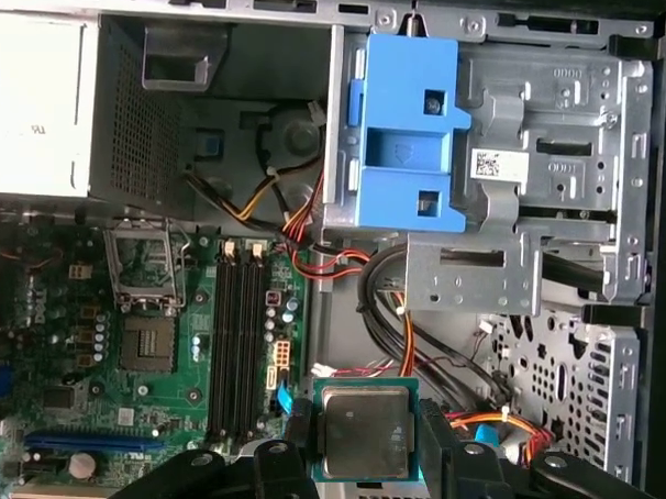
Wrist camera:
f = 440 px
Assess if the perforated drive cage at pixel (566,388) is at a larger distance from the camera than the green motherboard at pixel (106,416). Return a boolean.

false

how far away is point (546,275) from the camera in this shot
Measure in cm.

roughly 20.8 cm

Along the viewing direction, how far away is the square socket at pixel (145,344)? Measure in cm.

roughly 33.1 cm

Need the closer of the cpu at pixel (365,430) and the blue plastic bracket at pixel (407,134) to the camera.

the cpu

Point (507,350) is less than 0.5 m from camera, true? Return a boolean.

true

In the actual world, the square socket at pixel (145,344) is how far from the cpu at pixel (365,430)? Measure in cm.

roughly 23.7 cm

